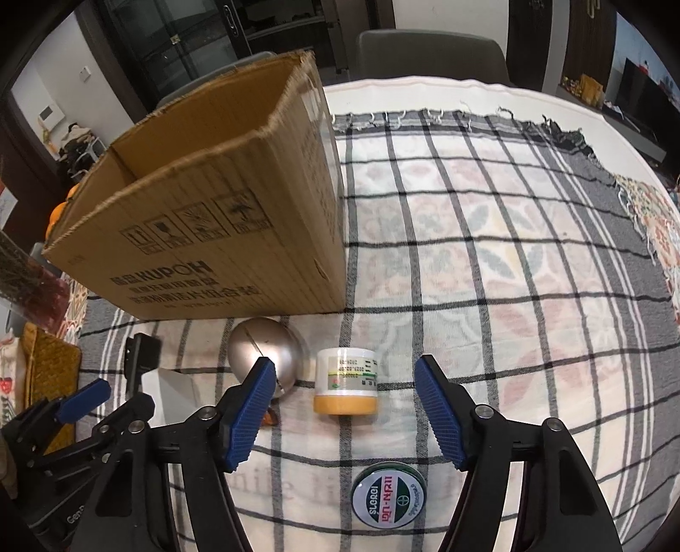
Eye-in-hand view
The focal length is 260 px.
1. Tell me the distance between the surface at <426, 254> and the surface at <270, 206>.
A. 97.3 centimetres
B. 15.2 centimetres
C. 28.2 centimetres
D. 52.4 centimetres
B. 15.2 centimetres
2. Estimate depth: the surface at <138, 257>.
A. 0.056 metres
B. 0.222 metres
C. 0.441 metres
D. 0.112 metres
D. 0.112 metres
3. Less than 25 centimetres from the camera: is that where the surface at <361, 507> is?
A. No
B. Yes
B. Yes
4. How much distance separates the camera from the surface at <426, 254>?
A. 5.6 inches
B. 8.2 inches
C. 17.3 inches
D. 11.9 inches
B. 8.2 inches
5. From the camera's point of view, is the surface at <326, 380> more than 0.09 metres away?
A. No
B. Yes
B. Yes
